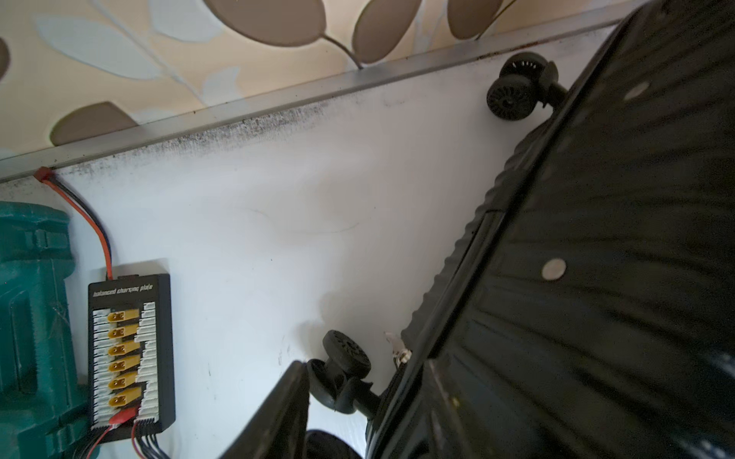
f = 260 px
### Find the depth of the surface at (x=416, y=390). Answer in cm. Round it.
It's roughly 15 centimetres from the lens.

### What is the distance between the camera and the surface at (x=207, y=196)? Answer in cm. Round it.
The camera is 28 centimetres from the surface at (x=207, y=196).

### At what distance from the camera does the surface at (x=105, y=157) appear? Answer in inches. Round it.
12 inches or so.

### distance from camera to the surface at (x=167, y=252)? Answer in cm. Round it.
The surface at (x=167, y=252) sits about 27 centimetres away.

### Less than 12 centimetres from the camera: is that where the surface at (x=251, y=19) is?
no

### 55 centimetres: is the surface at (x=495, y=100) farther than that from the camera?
no

